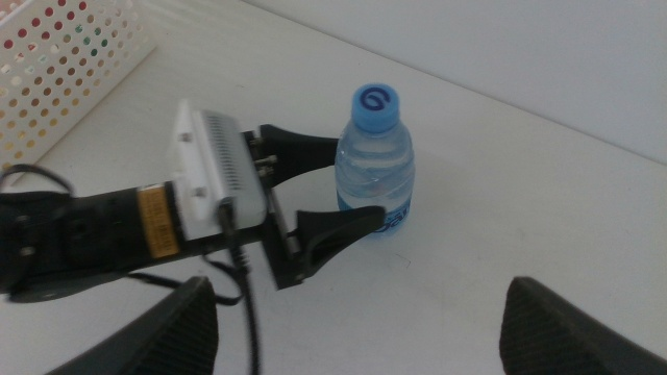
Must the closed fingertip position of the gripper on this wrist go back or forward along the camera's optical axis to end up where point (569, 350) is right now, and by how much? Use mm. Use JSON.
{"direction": "back", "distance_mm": 32}

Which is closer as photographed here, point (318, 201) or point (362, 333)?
point (362, 333)

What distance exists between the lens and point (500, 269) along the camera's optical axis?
419mm

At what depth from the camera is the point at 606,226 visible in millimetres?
434

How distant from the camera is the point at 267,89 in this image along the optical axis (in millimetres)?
533

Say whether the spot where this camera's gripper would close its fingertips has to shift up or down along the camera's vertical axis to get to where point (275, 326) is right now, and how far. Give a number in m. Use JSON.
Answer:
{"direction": "down", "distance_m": 0.088}

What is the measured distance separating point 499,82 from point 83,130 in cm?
44.4

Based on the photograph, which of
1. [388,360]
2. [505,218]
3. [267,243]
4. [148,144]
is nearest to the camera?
[267,243]

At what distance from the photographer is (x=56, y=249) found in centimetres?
27.1

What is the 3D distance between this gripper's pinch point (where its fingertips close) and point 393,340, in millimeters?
295

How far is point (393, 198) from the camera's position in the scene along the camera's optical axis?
1.225 ft

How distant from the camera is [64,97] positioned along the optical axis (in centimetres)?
48.5

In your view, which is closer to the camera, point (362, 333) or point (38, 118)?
point (362, 333)

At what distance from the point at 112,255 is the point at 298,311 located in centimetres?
17.7

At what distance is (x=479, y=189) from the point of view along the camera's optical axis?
0.459 m

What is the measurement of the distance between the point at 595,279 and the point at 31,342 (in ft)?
1.600

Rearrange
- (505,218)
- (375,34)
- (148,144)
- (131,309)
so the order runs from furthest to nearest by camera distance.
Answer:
(375,34) → (148,144) → (505,218) → (131,309)

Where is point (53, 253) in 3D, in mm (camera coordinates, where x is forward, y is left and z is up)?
(270, 159, -38)

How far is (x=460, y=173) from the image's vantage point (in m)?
0.470

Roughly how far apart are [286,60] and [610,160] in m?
0.360

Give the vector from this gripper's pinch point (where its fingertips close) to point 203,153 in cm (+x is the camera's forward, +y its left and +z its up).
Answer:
(14.3, 7.9, 5.0)

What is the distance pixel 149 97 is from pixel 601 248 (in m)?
0.482

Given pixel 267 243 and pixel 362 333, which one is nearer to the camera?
pixel 267 243

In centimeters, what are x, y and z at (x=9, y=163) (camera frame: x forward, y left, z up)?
(46.2, 31.6, 2.3)

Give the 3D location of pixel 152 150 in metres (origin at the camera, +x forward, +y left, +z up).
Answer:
(0.494, 0.189, 0.038)

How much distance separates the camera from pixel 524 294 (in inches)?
4.10

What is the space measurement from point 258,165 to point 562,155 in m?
0.309
